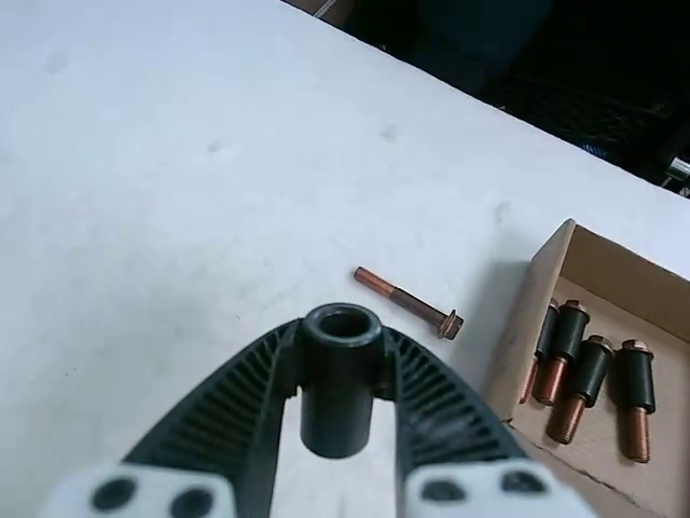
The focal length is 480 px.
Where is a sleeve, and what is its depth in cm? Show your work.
Location: (340, 410)
Opposite edges: (341, 303), (349, 456)
Span in the image = sqrt((349 - 341)^2 + (456 - 303)^2) = 153 px
Actual span ≈ 4.2 cm
Depth = focal length * actual span / span in the image = 480 * 4.2 / 153 = 13.2 cm
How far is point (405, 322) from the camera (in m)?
0.31
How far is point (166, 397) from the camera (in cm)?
25.6
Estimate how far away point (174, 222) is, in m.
0.32
